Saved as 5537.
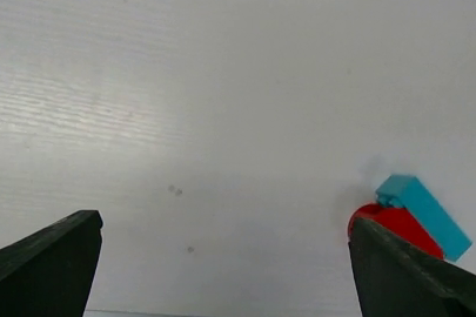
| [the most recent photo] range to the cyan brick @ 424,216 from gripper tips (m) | 0.201 |
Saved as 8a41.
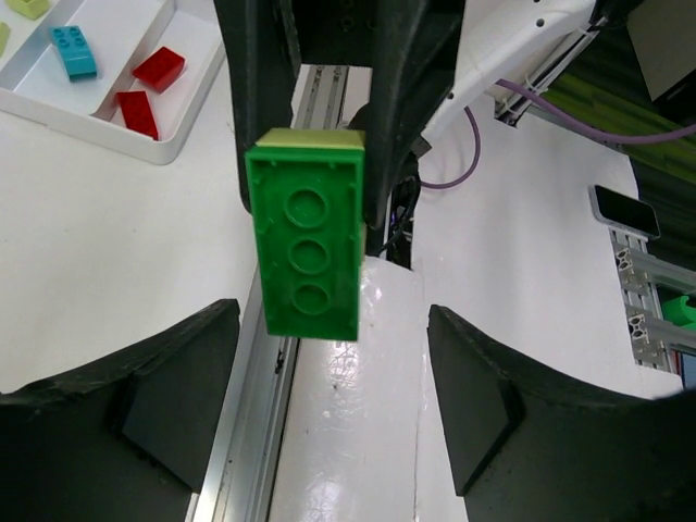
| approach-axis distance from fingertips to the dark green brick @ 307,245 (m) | 0.006 |
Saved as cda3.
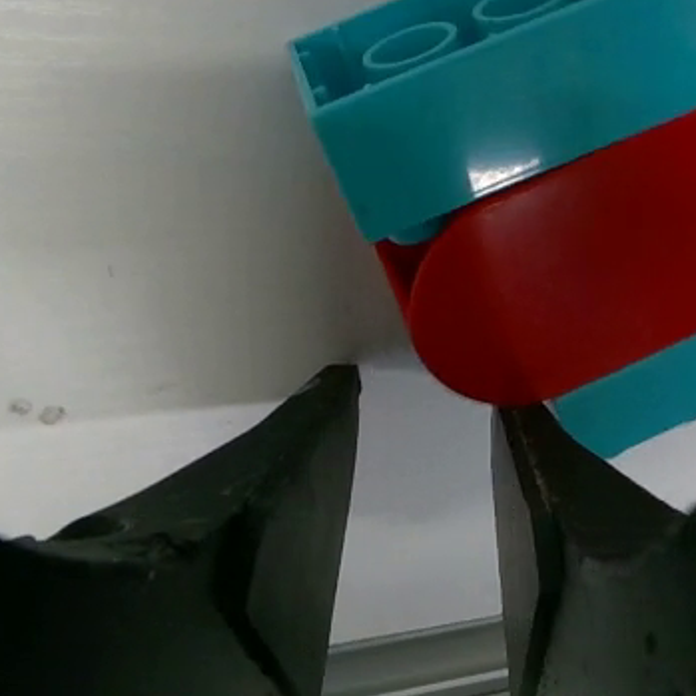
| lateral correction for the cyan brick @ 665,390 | right |
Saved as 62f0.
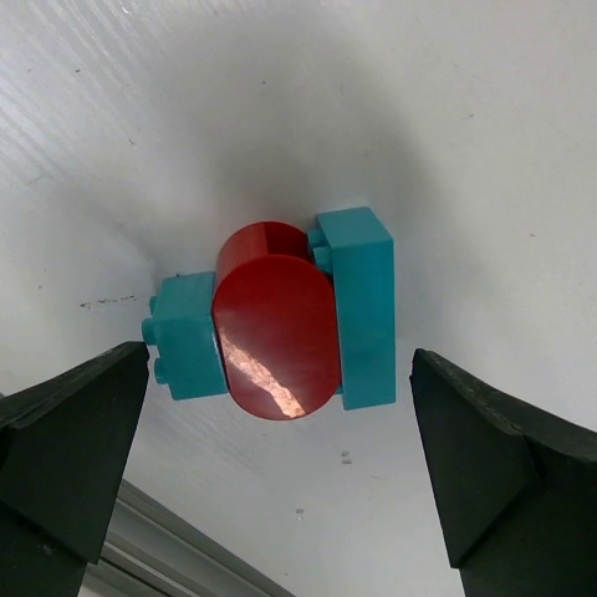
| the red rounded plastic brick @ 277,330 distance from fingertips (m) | 0.009 |
